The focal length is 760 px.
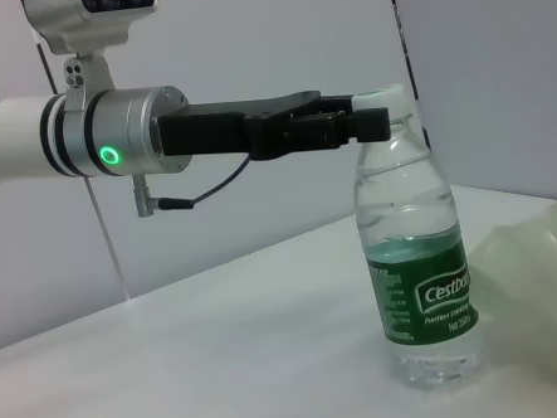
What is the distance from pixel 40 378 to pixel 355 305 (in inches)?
10.98

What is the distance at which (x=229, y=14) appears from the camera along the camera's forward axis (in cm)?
85.9

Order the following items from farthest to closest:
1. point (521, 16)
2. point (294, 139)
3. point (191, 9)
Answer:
point (191, 9), point (521, 16), point (294, 139)

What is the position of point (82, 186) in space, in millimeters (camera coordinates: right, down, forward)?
(-214, -24, 848)

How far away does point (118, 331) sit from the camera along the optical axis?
0.731 metres

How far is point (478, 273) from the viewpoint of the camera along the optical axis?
1.548 ft

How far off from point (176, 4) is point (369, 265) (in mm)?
490

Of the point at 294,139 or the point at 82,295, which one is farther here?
the point at 82,295

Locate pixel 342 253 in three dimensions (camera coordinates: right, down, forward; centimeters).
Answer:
(6.5, 4.5, 77.1)

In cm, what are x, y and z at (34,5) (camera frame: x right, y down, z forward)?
(-14.3, -11.9, 45.9)

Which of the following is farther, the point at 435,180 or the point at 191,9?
the point at 191,9

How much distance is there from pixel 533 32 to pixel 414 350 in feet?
1.314

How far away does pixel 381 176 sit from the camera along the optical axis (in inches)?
17.20

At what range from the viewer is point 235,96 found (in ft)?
2.870

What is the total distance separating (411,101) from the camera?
3.086 ft

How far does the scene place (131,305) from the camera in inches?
31.81

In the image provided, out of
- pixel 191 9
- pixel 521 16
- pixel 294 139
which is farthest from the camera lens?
pixel 191 9

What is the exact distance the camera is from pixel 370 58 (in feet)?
3.002

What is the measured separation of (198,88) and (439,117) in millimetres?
293

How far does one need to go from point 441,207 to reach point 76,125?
23.3cm

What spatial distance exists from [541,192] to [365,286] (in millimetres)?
247

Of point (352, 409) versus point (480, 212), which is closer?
point (352, 409)

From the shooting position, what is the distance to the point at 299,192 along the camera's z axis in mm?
913
